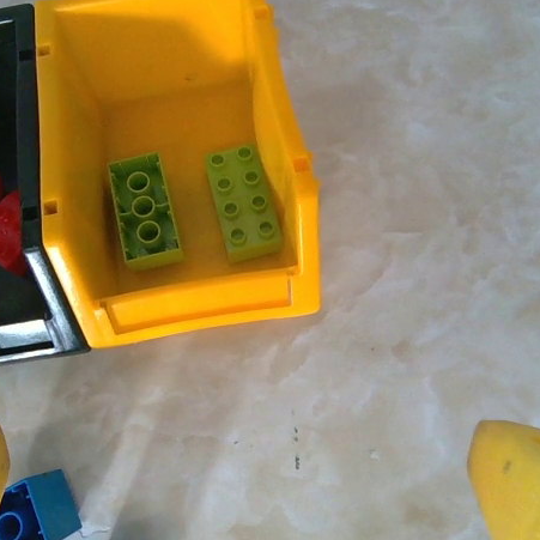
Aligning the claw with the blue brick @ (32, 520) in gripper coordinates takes 9.3 centimeters left and 12.5 centimeters down.
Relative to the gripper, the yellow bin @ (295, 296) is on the right.
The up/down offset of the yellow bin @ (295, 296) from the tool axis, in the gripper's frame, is 4.2 centimeters down.
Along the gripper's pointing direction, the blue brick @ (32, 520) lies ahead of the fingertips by 7.4 centimeters.
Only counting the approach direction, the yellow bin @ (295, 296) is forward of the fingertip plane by 13.5 centimeters.
